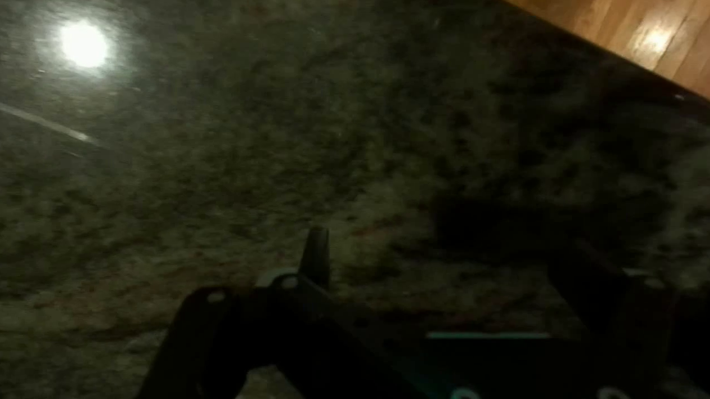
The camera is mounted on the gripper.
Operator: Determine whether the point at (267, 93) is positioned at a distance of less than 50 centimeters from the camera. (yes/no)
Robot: Yes.
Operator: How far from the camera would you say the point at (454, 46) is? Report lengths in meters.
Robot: 0.227 meters.
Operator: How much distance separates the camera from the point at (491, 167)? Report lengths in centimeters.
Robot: 24.6 centimeters.
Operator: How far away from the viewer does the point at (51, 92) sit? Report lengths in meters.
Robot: 0.228 meters.
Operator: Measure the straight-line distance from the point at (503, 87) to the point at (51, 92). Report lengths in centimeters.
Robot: 25.1 centimeters.
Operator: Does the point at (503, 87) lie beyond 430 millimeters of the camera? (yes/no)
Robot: No.
